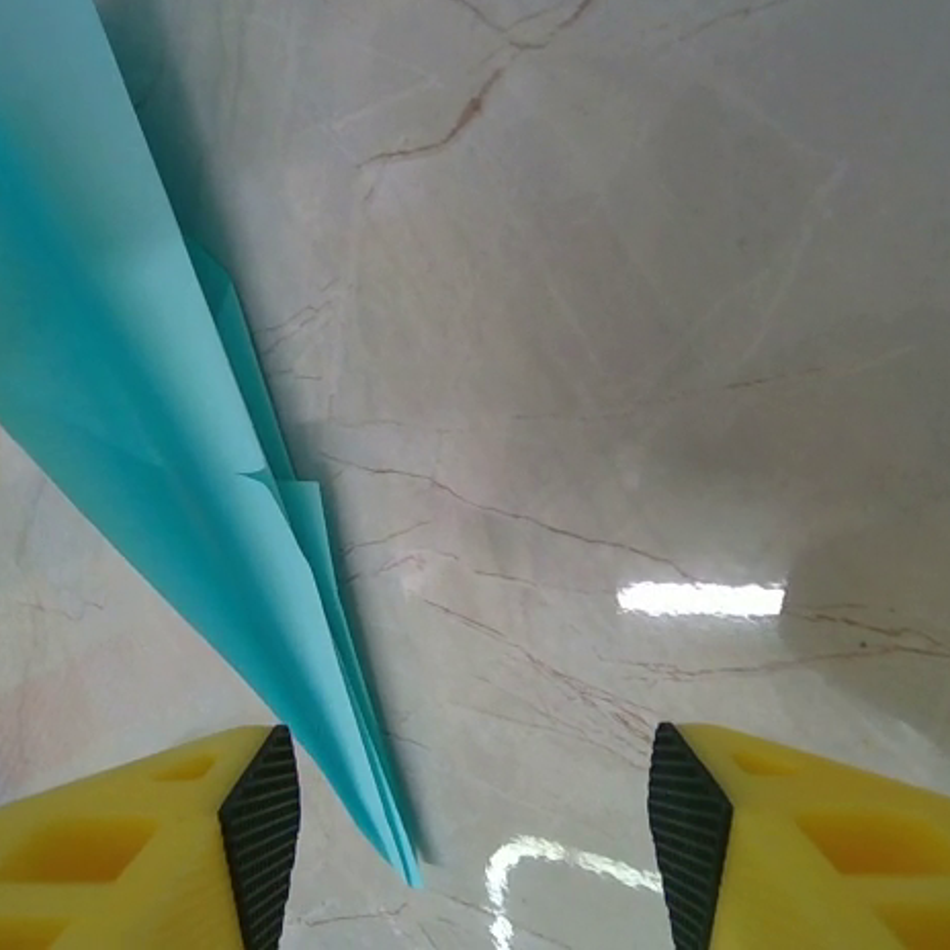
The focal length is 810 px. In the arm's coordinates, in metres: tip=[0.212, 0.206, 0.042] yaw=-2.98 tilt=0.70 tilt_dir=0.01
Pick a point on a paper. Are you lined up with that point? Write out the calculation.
Paper: pixel (39, 203)
Going straight down, the gripper lands at: (623, 634)
Offset right in the picture: about -0.132 m
Offset up in the picture: about 0.058 m
Picture right, in the arm's axes = (cos(yaw), sin(yaw)) = (cos(-2.98), sin(-2.98)) = (-0.987, -0.161)
Picture up, in the arm's axes = (-sin(yaw), cos(yaw)) = (0.161, -0.987)
Move = offset right * picture right + offset up * picture up = -0.132 * (-0.987, -0.161) + 0.058 * (0.161, -0.987) = (0.140, -0.036) m
New position = tip + move = (0.212, 0.206) + (0.140, -0.036) = (0.352, 0.170) m
Length of the move = sqrt(0.140^2 + (-0.036)^2) = 0.145 m
Lined up (within 0.02 m)? 0.145 >= 0.02, so no
